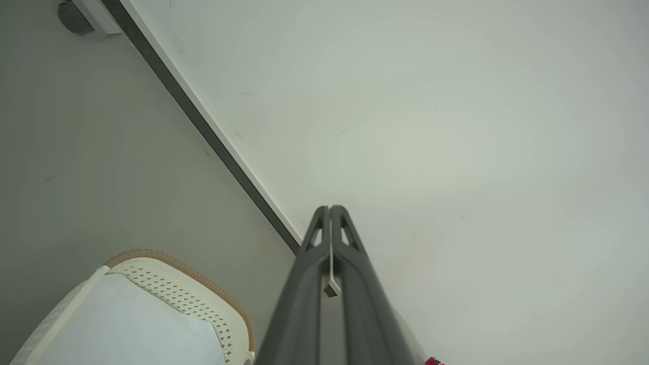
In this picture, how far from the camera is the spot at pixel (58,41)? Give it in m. 0.454
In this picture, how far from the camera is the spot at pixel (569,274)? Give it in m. 0.809
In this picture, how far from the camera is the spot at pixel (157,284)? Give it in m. 0.413
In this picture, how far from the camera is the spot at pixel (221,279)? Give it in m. 0.629
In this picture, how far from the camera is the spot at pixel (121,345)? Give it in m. 0.356
